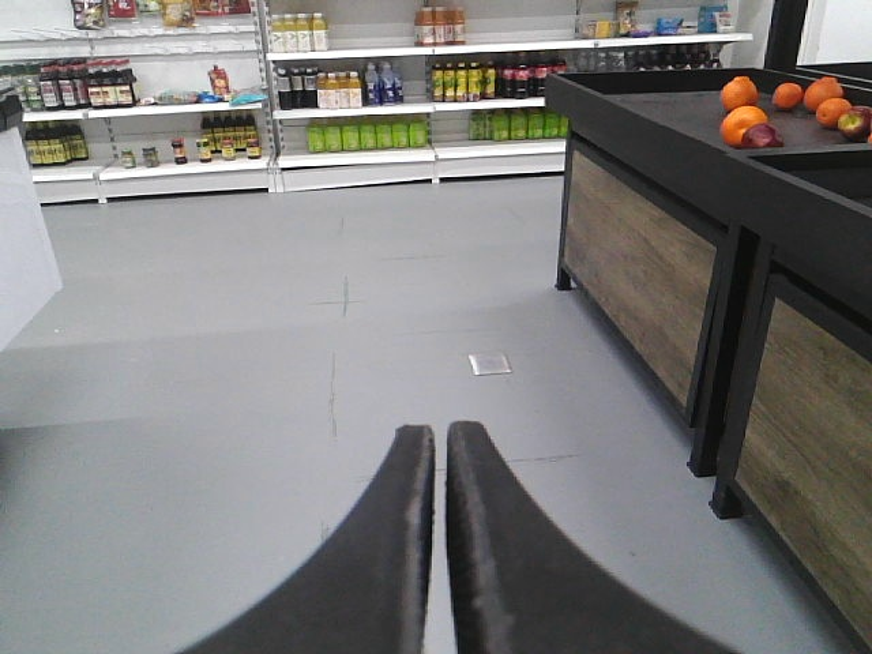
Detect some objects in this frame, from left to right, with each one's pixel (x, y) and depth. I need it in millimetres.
- white metal shelf: [116, 172]; 3804 mm
- small glass jar: [150, 154]; 3817 mm
- white metal shelf: [413, 106]; 3892 mm
- white metal shelf: [425, 154]; 3975 mm
- orange fruit: [732, 128]; 1477 mm
- black wooden produce stand: [740, 282]; 1298 mm
- red apple: [760, 135]; 1408 mm
- orange fruit: [788, 96]; 1753 mm
- orange fruit: [829, 113]; 1298 mm
- red apple: [856, 124]; 1273 mm

